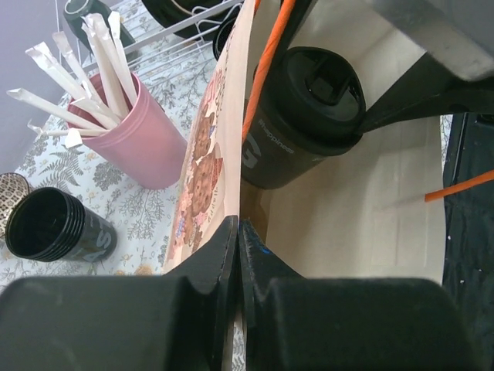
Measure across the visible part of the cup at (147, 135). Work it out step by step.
Actual size ~ 9.8 cm
Opposite edges: (121, 170), (165, 114)
Size in the image = sqrt((165 - 121)**2 + (170 - 114)**2) = 71 px
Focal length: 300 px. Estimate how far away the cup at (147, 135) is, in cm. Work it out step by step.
Depth = focal length * actual size / size in the image = 300 * 9.8 / 71 = 41.4 cm
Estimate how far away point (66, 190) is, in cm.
52.7
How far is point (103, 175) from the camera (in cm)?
52.0
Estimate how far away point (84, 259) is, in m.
0.416
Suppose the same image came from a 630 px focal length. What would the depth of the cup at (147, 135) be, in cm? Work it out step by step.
Depth = focal length * actual size / size in the image = 630 * 9.8 / 71 = 87.0 cm
